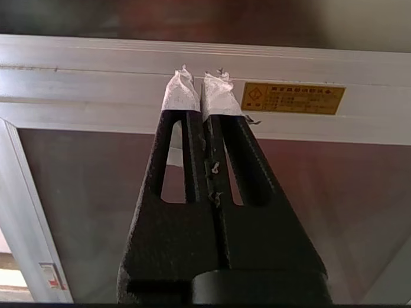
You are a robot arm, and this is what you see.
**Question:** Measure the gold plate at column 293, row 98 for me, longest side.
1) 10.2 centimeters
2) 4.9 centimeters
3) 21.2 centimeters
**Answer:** 1)

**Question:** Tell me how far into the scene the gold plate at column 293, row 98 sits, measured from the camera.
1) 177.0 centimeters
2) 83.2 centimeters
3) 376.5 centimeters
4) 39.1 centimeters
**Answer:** 4)

